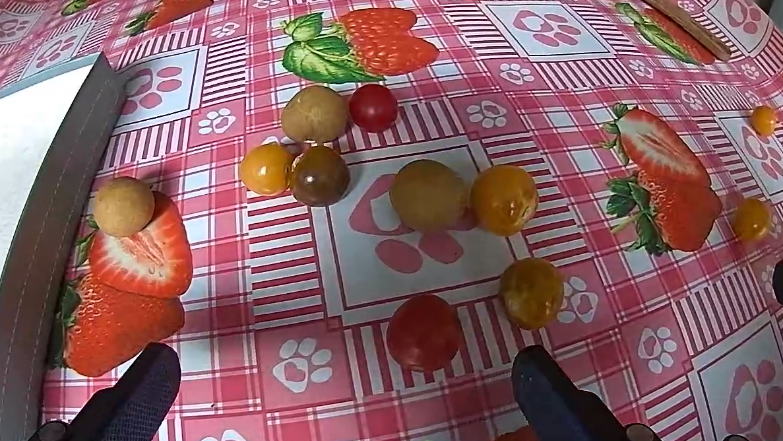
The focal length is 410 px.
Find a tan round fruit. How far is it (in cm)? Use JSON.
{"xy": [125, 203], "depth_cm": 14.5}
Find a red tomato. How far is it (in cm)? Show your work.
Pixel: (425, 337)
Opposite edges: (396, 362), (451, 307)
Span in pixels = sqrt((451 - 396)^2 + (362 - 307)^2) = 78 px
True span: about 2.3 cm
Distance from the camera = focal length * true span / span in pixels = 410 * 2.3 / 78 = 12.1 cm
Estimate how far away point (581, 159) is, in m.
0.161
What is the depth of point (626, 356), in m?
0.115
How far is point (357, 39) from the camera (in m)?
0.217
